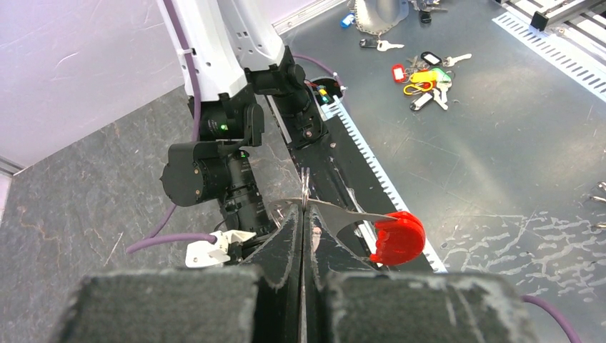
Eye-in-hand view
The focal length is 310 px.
[request] Which object, the black rail @ (336, 168) or the surface at (396, 43), has more distance to the camera?
[reply] surface at (396, 43)
[request] Figure out the depth difference between the surface at (98, 201) and the closer surface at (273, 189)
Use cm. Just the number.
[reply] 11.7
[request] distance from the surface at (396, 43) to the surface at (517, 161) (cm)? Just the number.
[reply] 33.8
[request] I'd like to know how much farther the surface at (42, 197) is than the surface at (517, 161) from where the camera is. Use cm. Just the number.
[reply] 28.2
[request] please estimate depth for the surface at (567, 98)
Use cm. Just the number.
[reply] 47.9
[request] How far apart are the surface at (273, 189) and the black rail @ (336, 168) in real space, point to point (cm)? Just the number.
[reply] 11.9
[request] Looking at this photo, what's the depth of the surface at (57, 47) (cm)? Just the number.
[reply] 66.7
